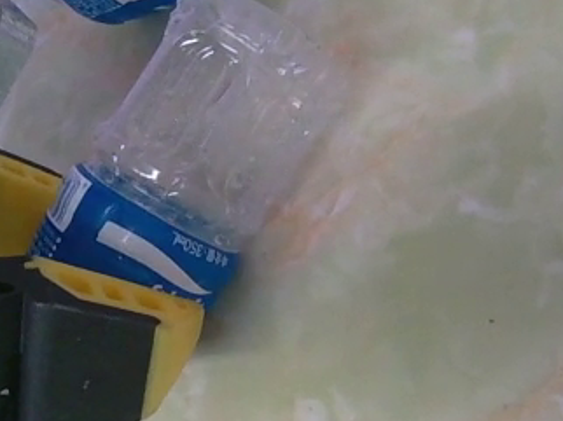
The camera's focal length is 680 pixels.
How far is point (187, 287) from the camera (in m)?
0.226
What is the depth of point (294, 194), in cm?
25.6
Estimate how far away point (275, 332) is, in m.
0.246
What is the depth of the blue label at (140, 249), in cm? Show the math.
Physical size ≈ 6.0 cm
Endpoints: (53, 207), (221, 289)
Apparent size = √((221 - 53)² + (289 - 207)²) = 187 px
Depth = focal length · physical size / apparent size = 680 · 6.0 / 187 = 21.8 cm
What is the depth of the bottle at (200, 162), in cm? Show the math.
Physical size ≈ 6.4 cm
Endpoints: (117, 110), (271, 207)
Apparent size = √((271 - 117)² + (207 - 110)²) = 182 px
Depth = focal length · physical size / apparent size = 680 · 6.4 / 182 = 23.9 cm
